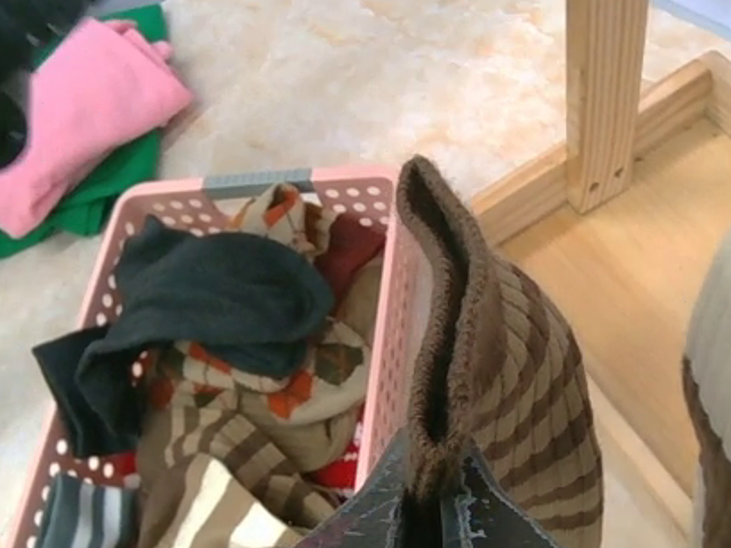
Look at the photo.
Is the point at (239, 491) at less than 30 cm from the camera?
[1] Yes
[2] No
[2] No
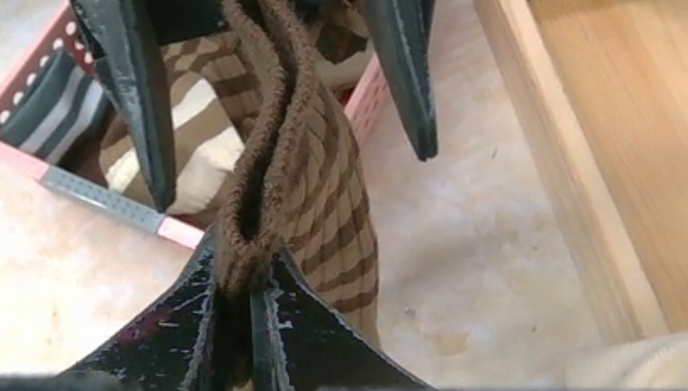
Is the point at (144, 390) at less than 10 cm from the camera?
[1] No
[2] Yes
[2] Yes
